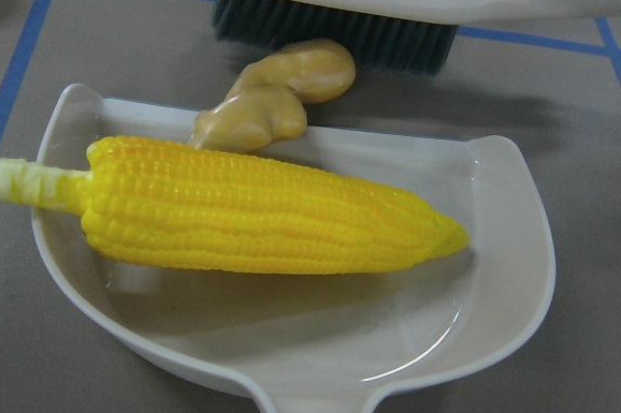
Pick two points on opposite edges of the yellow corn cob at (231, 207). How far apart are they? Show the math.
True size ≈ 4.6 cm
Opposite edges: (224, 270), (238, 154)
Apparent size = sqrt((238 - 224)^2 + (270 - 154)^2) = 117 px
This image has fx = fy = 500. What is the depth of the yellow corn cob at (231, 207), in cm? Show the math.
Distance = focal length * true size / apparent size = 500 * 4.6 / 117 = 19.7 cm
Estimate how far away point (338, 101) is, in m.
0.304
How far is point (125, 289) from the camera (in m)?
0.230
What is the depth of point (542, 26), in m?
0.363
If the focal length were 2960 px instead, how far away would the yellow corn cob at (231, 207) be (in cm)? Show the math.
Distance = focal length * true size / apparent size = 2960 * 4.6 / 117 = 116.4 cm
